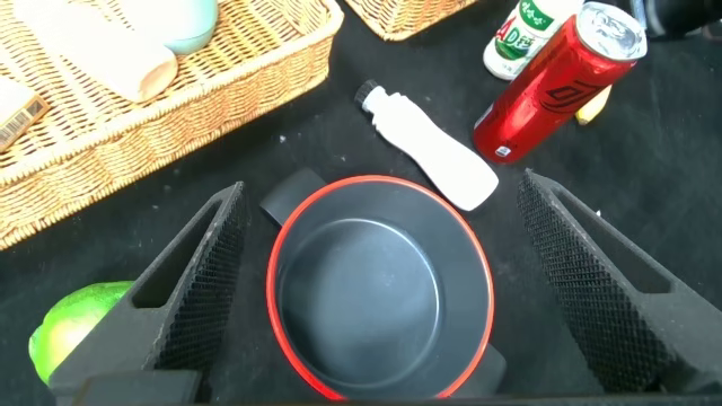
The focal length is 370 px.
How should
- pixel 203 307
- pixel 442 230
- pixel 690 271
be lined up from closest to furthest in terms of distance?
pixel 203 307 < pixel 442 230 < pixel 690 271

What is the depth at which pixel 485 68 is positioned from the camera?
419 millimetres

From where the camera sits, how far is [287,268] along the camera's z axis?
282 millimetres

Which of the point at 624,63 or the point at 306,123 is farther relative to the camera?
the point at 306,123

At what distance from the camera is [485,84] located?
40.9 cm

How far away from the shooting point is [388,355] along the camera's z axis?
10.78 inches

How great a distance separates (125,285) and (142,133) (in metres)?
0.103

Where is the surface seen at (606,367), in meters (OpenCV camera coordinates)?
(0.057, 0.038, 0.082)

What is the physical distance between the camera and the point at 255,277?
27.4 cm

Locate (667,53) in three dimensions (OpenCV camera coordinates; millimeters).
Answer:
(442, -209, 509)

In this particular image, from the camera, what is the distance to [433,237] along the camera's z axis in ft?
0.935

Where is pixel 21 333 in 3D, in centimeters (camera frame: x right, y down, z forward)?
(-21.1, 8.4, 22.9)

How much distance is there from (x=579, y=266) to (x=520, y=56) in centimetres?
35.2

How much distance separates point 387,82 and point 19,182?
30.5 centimetres

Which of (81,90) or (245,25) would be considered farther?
(245,25)

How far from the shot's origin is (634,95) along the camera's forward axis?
0.459 m

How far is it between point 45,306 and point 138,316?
0.235m

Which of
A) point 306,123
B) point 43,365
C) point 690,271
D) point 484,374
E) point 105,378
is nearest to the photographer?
point 105,378

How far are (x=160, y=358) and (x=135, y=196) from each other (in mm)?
250

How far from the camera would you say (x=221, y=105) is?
0.282 metres

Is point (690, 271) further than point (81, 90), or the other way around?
point (690, 271)

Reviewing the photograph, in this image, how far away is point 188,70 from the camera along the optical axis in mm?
322

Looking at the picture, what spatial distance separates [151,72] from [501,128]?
0.299m
